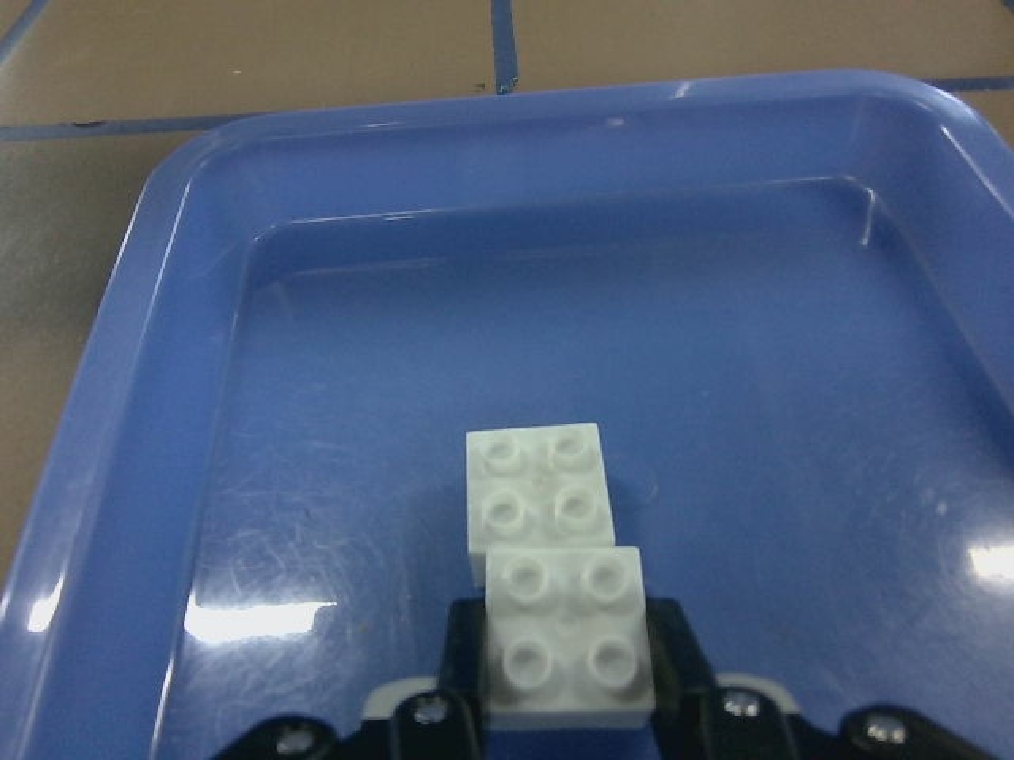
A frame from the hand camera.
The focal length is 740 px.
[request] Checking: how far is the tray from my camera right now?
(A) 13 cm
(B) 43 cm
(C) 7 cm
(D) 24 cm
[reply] (D) 24 cm
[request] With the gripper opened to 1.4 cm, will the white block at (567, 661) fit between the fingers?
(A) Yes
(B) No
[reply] (B) No
